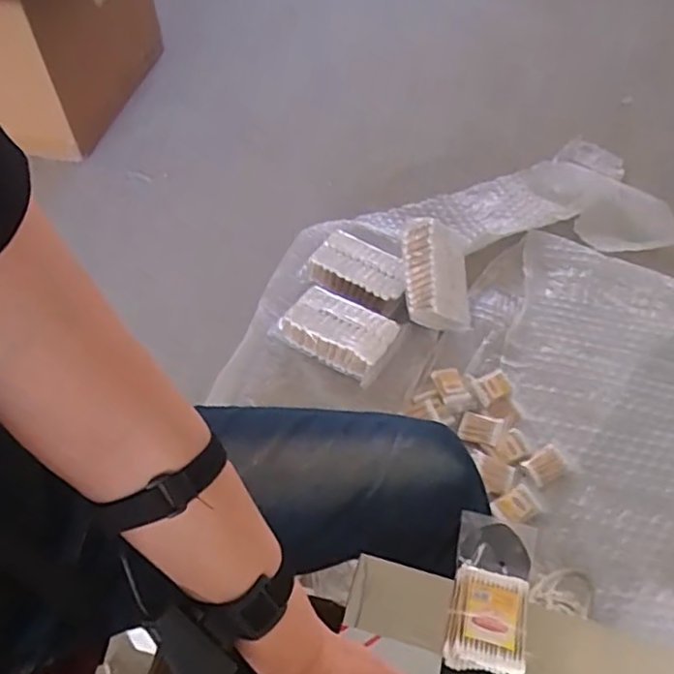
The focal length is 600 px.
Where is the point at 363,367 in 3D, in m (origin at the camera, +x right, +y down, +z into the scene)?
(0.050, 0.057, 1.121)

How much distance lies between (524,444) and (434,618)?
615mm

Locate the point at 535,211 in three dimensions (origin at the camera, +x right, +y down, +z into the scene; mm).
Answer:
(466, -295, 1406)

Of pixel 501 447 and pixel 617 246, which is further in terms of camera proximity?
pixel 617 246

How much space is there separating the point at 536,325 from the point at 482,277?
0.17 m

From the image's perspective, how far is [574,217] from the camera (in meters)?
1.41

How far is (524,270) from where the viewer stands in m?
1.29

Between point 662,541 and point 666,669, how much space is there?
569mm

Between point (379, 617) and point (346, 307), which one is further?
point (346, 307)

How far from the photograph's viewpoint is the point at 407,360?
1141 millimetres

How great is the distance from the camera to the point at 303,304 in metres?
1.17

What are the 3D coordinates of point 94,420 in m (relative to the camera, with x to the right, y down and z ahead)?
(-0.134, 0.046, 0.330)

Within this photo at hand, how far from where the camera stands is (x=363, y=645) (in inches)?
18.82

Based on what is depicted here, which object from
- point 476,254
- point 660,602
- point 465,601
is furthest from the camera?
point 476,254

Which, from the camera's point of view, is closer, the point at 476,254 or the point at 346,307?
the point at 346,307

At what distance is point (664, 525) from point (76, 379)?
39.04 inches

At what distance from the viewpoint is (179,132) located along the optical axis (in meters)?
2.06

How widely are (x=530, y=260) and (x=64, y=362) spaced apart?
46.01 inches

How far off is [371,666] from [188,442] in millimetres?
233

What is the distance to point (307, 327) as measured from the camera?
1132 millimetres

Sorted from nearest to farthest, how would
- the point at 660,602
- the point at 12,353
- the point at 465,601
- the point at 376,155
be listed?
the point at 12,353, the point at 465,601, the point at 660,602, the point at 376,155

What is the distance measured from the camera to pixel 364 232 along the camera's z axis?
4.229 feet

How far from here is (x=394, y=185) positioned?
185.6 centimetres
